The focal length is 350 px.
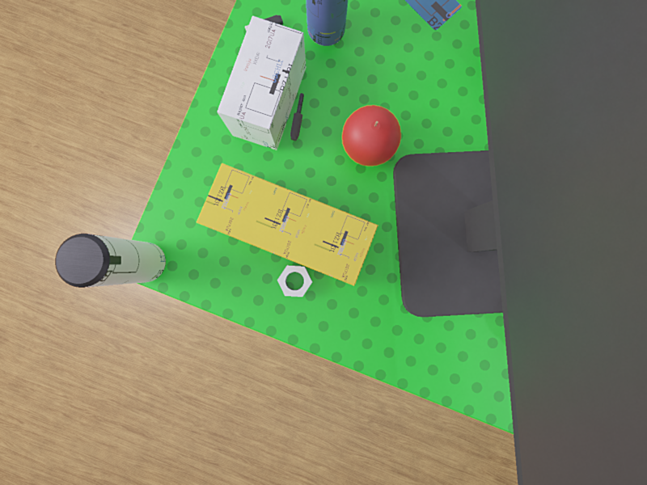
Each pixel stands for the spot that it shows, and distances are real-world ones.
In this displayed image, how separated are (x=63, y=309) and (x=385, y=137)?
1.48 metres

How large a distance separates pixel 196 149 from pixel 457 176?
35.7cm

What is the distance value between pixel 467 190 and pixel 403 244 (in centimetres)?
11.3

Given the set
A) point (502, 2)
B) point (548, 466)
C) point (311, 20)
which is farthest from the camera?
point (311, 20)

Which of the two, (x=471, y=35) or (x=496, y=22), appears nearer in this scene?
(x=496, y=22)

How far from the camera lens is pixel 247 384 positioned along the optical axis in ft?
4.43

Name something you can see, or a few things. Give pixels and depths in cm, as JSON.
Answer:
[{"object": "can", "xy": [107, 261], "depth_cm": 34.3}, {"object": "box", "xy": [287, 224], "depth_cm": 40.6}, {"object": "nut", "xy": [284, 281], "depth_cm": 45.4}, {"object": "monitor", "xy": [548, 231], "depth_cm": 28.7}]

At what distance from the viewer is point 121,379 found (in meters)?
1.35

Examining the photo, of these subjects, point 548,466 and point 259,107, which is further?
point 259,107

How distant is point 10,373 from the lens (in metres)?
1.34

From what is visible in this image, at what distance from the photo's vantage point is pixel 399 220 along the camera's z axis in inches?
18.57

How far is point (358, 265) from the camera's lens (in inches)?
15.90

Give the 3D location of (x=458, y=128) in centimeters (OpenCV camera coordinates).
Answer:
(18.9, -15.8, 49.2)

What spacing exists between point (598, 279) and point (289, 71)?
36.7 centimetres

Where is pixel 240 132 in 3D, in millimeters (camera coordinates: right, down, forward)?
(-109, -144, 463)

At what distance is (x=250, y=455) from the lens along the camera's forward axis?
1.33 metres

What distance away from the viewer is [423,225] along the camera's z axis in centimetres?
47.2

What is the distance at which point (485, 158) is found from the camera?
1.572ft
